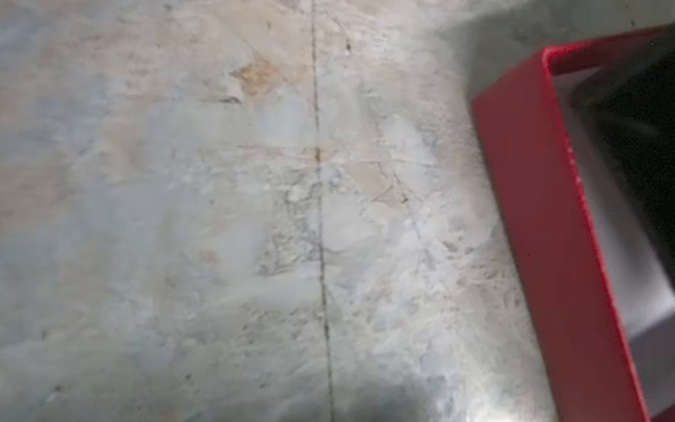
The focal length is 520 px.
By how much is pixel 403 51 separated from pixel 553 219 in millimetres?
50

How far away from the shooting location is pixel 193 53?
4.45 inches

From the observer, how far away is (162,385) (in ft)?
0.348

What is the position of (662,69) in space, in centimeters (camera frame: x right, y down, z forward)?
(5.6, -2.3, 7.9)

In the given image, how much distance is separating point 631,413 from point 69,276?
105mm

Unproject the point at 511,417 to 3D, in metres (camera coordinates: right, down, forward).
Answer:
(0.040, 0.045, 0.116)

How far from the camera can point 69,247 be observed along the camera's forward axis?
10.6 centimetres

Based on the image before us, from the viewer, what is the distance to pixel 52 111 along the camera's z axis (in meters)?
0.108

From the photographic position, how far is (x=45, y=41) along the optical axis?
0.358ft

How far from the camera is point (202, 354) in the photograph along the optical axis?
0.108 m

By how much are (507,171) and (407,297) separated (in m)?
0.034

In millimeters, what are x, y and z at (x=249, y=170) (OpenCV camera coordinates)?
(-16, -8, 112)

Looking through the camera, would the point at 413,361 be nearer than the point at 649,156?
No

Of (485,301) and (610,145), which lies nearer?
(610,145)

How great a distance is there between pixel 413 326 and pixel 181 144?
0.057m

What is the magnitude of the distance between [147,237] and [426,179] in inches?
2.14

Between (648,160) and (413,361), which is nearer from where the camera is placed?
(648,160)

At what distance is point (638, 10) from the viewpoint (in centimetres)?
13.5

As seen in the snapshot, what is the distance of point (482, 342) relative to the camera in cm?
11.6

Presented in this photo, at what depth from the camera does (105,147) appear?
0.357 feet

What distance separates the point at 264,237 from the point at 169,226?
16 millimetres
